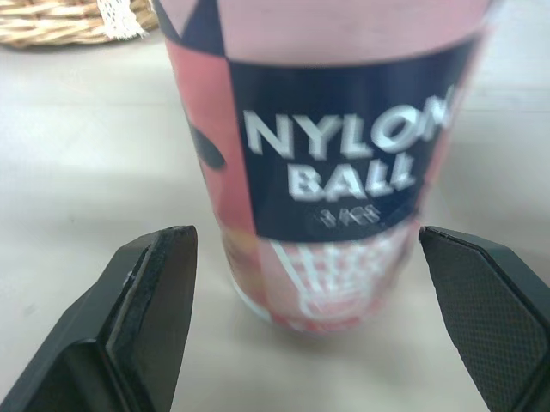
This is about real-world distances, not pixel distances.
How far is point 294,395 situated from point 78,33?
0.319 metres

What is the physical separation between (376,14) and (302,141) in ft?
0.074

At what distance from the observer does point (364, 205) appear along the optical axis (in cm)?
7.2

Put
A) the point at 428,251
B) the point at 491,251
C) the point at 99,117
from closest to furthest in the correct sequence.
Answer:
the point at 491,251, the point at 428,251, the point at 99,117

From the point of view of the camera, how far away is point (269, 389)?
0.100m

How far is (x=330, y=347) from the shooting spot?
108 millimetres

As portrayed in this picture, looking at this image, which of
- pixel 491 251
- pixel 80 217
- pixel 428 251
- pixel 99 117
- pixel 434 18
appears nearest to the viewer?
pixel 434 18

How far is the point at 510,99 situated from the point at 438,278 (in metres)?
0.201

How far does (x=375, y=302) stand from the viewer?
0.353 feet

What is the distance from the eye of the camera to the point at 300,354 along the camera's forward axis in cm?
10.7

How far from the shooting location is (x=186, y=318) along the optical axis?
0.085m

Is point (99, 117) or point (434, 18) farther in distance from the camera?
point (99, 117)

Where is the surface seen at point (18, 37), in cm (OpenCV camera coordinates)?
(-21.4, -14.0, 28.0)

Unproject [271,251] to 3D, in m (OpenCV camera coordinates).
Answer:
(-0.001, 0.011, 0.083)

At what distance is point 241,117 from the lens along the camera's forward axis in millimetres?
60

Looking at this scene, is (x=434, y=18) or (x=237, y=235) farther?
(x=237, y=235)

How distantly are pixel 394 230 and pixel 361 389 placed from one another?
0.051 meters

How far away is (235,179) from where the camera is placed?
0.072 metres

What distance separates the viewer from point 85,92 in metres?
0.252

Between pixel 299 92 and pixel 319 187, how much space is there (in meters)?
0.020

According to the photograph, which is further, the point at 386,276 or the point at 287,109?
the point at 386,276

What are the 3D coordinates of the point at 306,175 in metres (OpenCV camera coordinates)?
(0.006, -0.006, 0.065)

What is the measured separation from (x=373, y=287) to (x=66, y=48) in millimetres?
345
